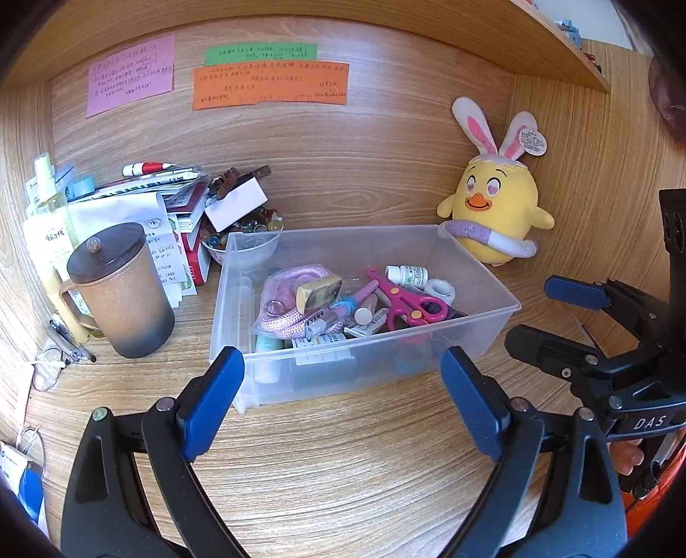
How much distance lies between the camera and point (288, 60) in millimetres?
251

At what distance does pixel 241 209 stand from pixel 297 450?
0.841ft

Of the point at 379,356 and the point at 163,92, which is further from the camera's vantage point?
the point at 163,92

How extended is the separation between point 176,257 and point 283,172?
0.19m

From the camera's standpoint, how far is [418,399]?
8.19 inches

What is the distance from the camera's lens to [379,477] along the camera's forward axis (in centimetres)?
15.1

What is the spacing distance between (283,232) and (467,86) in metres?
0.40

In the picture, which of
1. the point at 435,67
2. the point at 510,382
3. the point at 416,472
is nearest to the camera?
the point at 416,472

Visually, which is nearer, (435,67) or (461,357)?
(461,357)

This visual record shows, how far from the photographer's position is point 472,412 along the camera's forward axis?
2.97 inches

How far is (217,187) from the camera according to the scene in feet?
0.97

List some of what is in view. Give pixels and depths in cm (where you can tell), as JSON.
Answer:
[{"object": "clear plastic storage bin", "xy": [484, 275]}, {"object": "wooden table", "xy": [343, 464], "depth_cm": 15.9}, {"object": "coiled pink rope", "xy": [291, 318]}, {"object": "brown lidded mug", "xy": [124, 292], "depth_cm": 16.6}, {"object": "small white bottle", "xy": [407, 273], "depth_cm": 30.9}]

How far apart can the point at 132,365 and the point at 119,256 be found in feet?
0.40

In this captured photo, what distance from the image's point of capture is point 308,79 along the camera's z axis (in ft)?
0.91

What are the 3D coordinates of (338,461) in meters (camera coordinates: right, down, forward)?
(-0.003, 0.137, 0.161)

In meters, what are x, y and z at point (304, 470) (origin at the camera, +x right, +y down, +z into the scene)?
(-0.028, 0.141, 0.152)

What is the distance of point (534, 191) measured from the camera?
1.008 feet

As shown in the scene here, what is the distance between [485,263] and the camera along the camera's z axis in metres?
0.40
